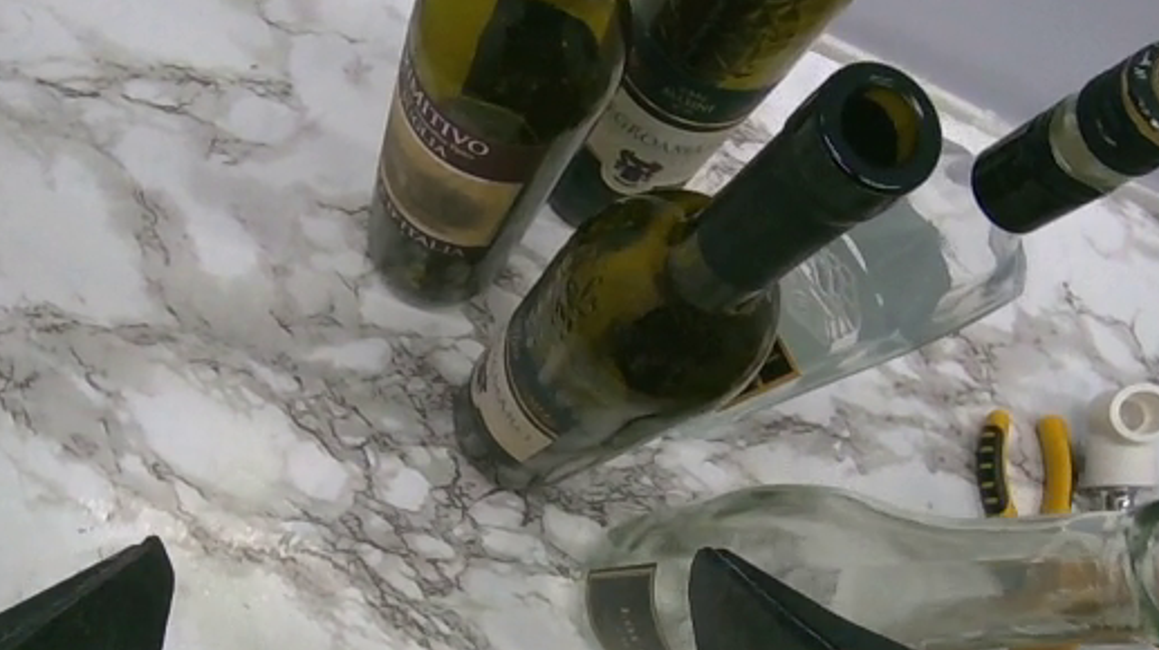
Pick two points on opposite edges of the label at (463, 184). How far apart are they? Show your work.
Actual size ≈ 5.6 cm
Endpoints: (387, 126), (505, 216)
Size in the image = sqrt((505 - 387)^2 + (216 - 126)^2) = 148 px
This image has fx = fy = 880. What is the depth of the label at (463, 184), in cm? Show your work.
Distance from the camera = focal length * actual size / size in the image = 880 * 5.6 / 148 = 33.3 cm
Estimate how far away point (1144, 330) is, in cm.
55.5
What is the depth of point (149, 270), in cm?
43.4
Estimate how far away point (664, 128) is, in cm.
37.9
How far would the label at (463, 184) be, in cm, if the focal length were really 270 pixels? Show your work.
Distance from the camera = focal length * actual size / size in the image = 270 * 5.6 / 148 = 10.2 cm
